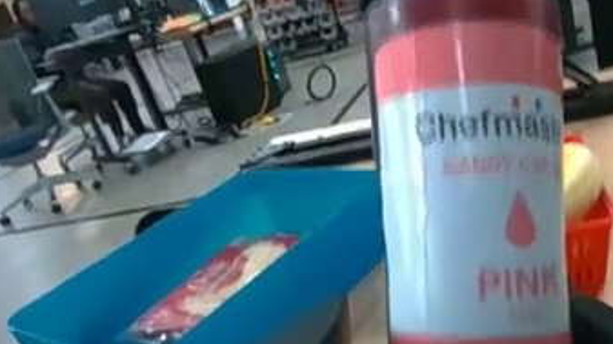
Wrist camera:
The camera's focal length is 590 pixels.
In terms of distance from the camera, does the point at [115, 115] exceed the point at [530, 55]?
yes

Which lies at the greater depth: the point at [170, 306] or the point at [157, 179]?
the point at [157, 179]

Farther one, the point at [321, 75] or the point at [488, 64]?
the point at [321, 75]

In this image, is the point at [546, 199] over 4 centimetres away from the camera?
yes

